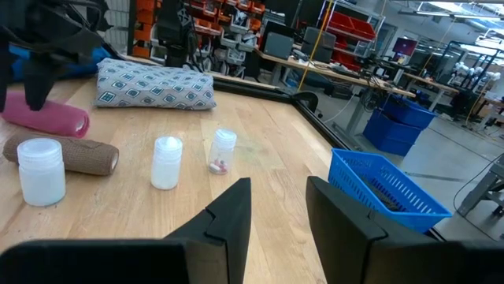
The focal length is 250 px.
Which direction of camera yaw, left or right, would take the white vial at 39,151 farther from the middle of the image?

Right.

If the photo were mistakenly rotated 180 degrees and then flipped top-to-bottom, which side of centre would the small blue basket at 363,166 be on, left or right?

Left.

